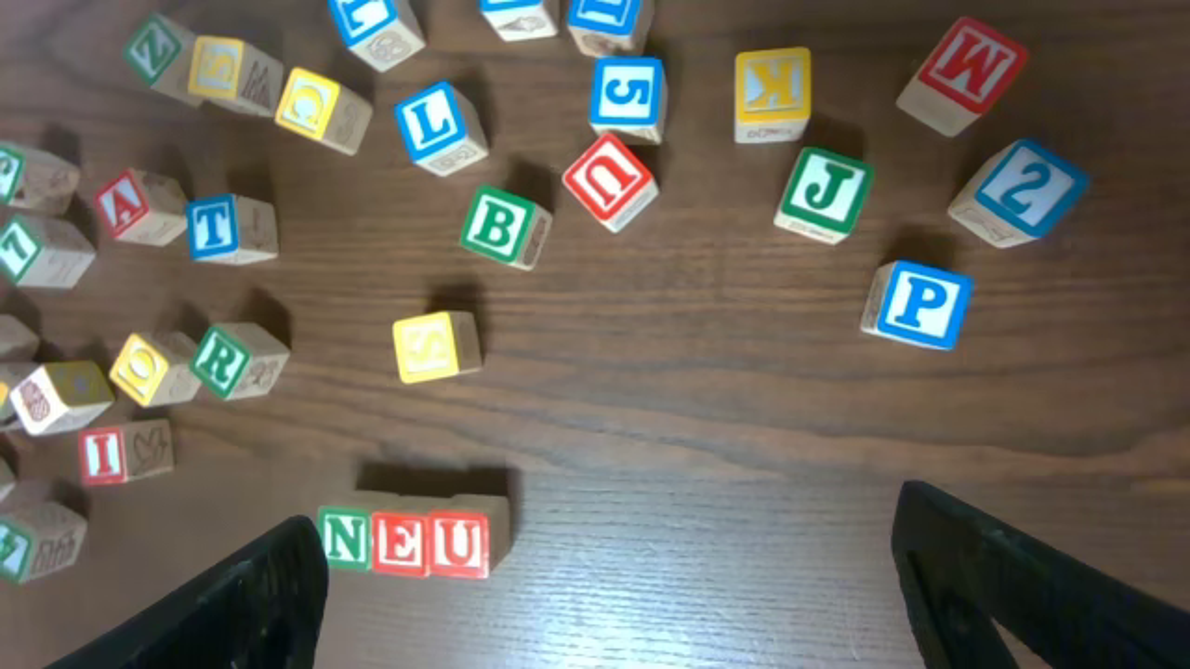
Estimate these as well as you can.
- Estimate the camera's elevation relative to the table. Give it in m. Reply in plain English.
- It's 0.292 meters up.
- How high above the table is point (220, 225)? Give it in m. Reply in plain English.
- It's 0.030 meters up.
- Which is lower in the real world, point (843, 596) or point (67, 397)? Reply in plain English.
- It's point (843, 596).
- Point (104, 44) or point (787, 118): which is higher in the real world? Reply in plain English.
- Point (787, 118) is higher.
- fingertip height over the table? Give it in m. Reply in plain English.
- The tips are 0.200 meters up.
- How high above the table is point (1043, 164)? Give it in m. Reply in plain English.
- It's 0.030 meters up.
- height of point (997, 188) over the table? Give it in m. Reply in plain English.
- Its height is 0.030 meters.
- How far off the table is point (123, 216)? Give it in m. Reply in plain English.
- Its height is 0.030 meters.
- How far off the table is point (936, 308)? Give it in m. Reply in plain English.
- It's 0.030 meters up.
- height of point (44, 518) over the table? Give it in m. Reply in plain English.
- It's 0.016 meters up.
